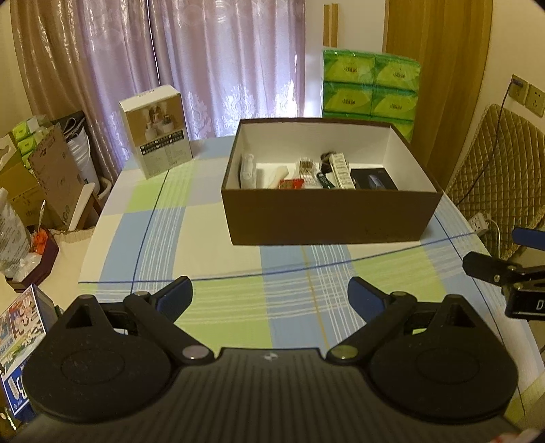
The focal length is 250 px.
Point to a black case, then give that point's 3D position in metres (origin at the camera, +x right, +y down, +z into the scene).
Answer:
[375, 179], at (0.206, -0.075, 0.467)

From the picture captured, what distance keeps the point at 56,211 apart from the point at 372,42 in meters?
1.38

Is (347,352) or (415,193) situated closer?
(347,352)

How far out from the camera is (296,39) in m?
1.15

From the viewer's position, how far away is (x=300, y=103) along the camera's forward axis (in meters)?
1.43

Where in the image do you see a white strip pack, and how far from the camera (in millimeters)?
(342,170), 486 millimeters

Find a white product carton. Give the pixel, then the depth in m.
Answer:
(155, 131), 0.510 m

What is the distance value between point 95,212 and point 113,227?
1.05 m

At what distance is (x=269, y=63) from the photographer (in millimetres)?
1257

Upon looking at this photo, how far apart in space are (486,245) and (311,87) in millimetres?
1219

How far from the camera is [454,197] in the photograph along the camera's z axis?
85.4 cm

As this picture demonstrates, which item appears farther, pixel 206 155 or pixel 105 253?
pixel 206 155

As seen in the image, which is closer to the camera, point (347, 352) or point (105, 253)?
point (347, 352)

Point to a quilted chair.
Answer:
(497, 170)

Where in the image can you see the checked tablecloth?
[211, 258]

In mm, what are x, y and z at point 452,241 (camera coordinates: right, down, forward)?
(360, 47, 408)

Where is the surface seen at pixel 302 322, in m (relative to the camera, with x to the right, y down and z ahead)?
(0.045, 0.145, 0.327)

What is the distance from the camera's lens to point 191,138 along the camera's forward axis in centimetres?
147.5

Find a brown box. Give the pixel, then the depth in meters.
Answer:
[333, 218], 0.373 meters

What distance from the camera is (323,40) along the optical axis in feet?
2.89

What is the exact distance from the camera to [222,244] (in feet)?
1.41

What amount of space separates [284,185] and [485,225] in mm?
750

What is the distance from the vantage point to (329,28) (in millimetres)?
807
